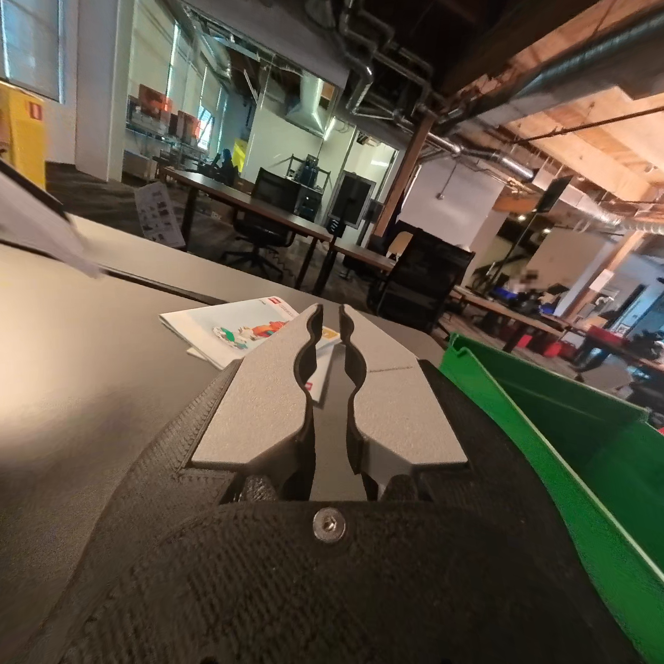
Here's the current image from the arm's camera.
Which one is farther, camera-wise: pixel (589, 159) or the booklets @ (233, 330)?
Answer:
I'd go with pixel (589, 159).
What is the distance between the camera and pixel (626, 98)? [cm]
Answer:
Depth: 308 centimeters.
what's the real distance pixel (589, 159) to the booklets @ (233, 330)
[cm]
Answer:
Around 693 centimeters.
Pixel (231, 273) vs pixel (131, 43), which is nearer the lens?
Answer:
I'd say pixel (231, 273).
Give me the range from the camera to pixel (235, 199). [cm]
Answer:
Depth: 199 centimeters.
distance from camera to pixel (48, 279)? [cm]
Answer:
Pixel (48, 279) sits about 27 centimeters away.
